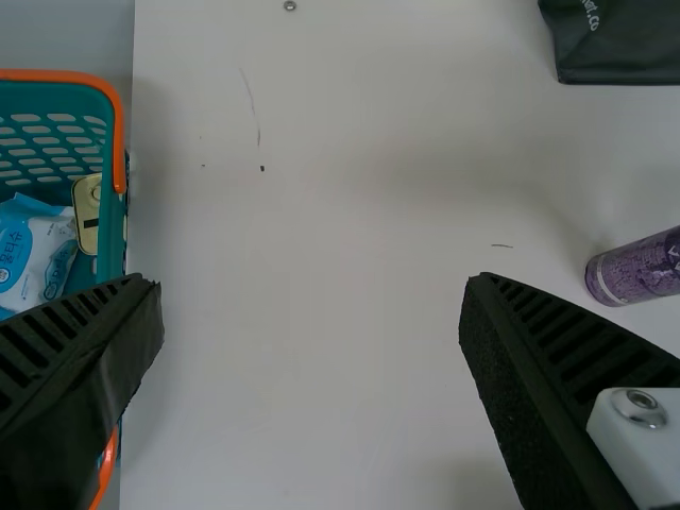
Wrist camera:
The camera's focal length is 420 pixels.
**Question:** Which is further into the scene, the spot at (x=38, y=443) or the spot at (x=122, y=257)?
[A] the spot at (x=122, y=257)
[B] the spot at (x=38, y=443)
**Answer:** A

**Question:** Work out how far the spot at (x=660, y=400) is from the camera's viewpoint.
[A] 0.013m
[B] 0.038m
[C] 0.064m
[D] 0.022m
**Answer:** C

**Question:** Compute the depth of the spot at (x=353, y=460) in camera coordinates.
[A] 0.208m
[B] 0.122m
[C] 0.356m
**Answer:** C

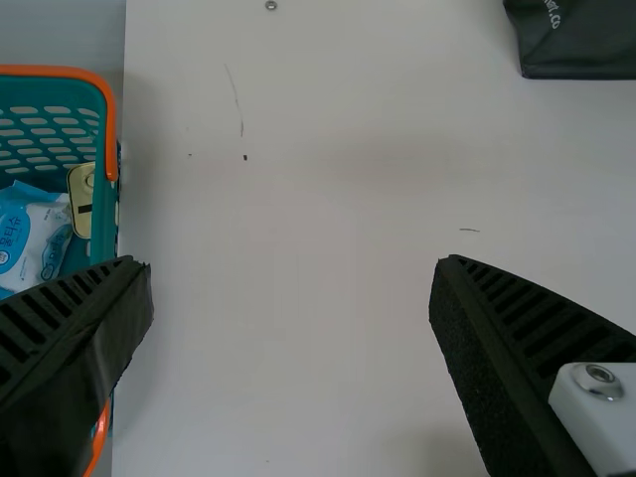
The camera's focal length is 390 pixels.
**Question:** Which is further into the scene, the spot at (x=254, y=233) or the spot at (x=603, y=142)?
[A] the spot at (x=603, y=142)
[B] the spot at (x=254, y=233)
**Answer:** A

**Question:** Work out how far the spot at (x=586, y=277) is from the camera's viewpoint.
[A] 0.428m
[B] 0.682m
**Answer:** A

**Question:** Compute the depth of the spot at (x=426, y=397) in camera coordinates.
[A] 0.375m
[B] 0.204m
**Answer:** A

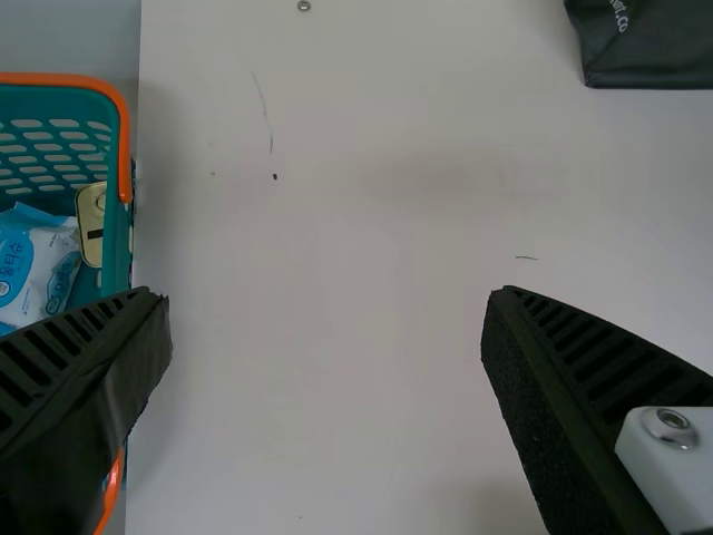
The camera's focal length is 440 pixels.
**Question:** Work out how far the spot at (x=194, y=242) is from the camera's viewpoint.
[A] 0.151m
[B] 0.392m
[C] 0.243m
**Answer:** B

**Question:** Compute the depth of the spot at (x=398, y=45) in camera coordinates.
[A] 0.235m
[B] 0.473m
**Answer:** B

